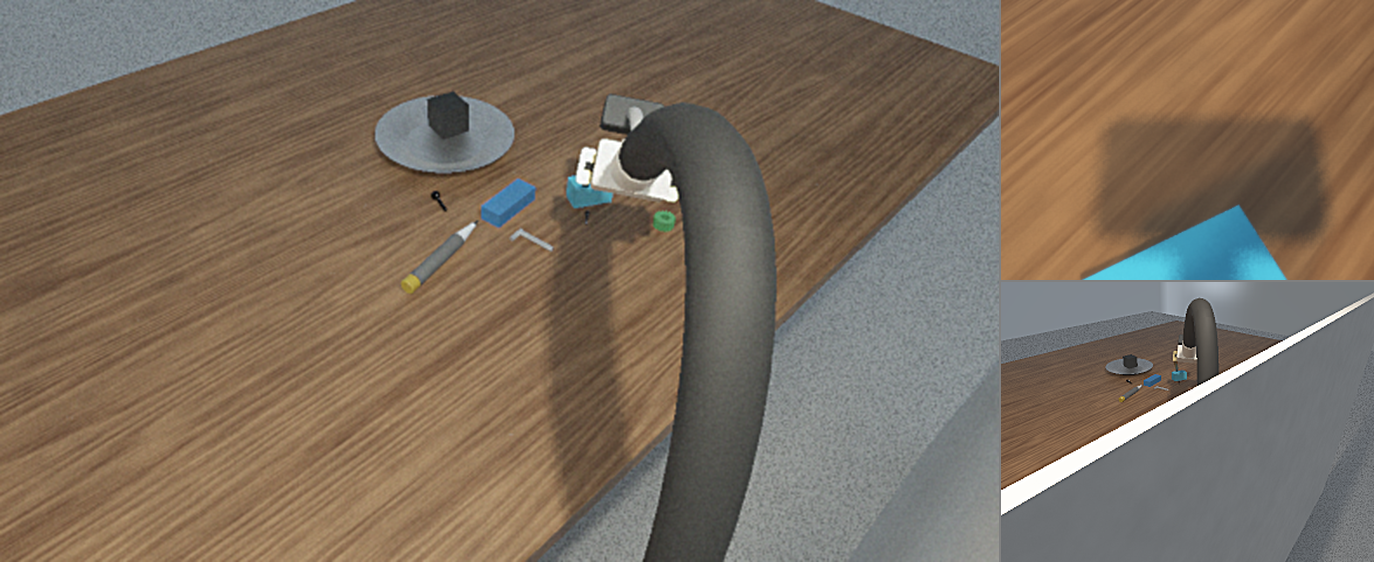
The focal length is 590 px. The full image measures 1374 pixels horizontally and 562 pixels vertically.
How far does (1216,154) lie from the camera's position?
8.29 inches

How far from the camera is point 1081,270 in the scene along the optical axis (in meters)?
0.19

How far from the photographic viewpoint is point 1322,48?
238mm

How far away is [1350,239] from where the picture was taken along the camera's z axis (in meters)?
0.18

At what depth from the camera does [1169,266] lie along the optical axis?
15.0 centimetres

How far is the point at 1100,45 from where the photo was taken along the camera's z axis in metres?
0.26
